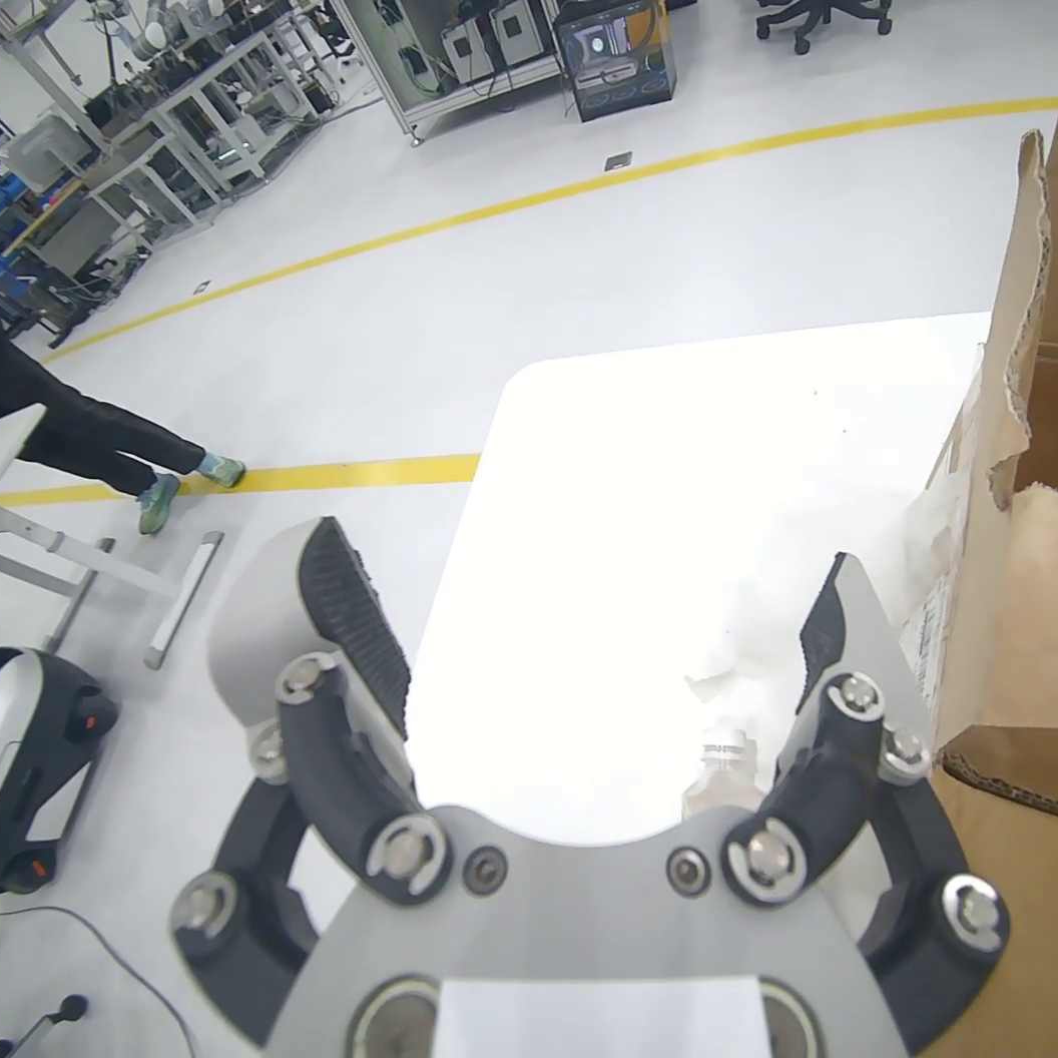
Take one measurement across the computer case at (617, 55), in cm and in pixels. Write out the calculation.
Actual size: about 50.0 cm
Edge pixels: (565, 70), (670, 42)
Size in the image = sqrt((670 - 565)^2 + (70 - 42)^2) = 109 px
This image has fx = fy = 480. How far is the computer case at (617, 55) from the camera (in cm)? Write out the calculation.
Distance = focal length * actual size / size in the image = 480 * 50.0 / 109 = 220.2 cm
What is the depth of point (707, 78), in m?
2.184
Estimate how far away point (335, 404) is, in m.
1.771
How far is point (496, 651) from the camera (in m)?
0.440
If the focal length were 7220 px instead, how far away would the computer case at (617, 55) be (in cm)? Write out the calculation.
Distance = focal length * actual size / size in the image = 7220 * 50.0 / 109 = 3311.9 cm
